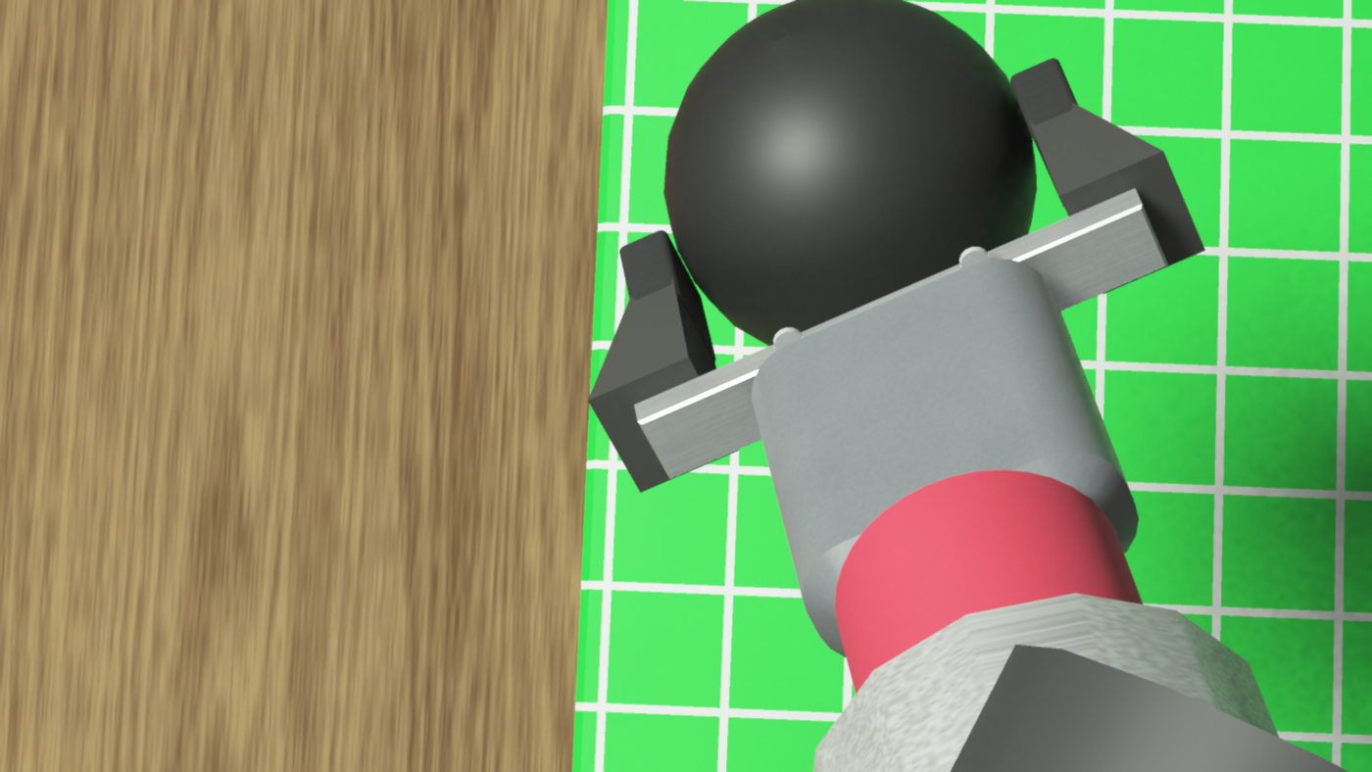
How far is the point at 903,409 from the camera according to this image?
0.580m

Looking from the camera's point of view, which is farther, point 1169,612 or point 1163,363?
point 1163,363

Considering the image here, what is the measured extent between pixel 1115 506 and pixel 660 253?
0.120 metres

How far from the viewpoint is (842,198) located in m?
0.625

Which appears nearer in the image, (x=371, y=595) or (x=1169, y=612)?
(x=1169, y=612)

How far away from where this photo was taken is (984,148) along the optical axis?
633 millimetres

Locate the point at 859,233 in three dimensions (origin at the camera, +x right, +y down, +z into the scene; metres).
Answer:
(0.030, -0.026, 0.626)

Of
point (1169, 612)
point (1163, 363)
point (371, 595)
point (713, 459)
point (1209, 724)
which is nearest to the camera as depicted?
point (1209, 724)

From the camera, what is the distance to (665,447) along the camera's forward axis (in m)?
0.620

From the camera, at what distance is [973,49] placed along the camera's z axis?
25.38 inches

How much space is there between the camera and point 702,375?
0.619m

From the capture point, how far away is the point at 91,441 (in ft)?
5.279

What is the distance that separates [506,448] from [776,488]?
1.025 m

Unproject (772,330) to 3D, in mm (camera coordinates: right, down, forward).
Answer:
(15, -10, 645)

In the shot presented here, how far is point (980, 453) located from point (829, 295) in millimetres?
76

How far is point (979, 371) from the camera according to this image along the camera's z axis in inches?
22.79

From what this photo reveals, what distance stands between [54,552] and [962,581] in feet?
3.678

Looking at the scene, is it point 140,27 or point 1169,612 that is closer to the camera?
point 1169,612

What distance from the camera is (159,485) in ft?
5.269

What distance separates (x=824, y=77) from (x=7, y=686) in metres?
1.033

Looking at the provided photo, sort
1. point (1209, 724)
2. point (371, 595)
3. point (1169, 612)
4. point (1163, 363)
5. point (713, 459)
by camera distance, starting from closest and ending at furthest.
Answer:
point (1209, 724) < point (1169, 612) < point (713, 459) < point (1163, 363) < point (371, 595)

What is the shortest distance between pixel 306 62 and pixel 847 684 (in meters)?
0.841

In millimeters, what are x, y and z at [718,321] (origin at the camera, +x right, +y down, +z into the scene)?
(8, -15, 862)
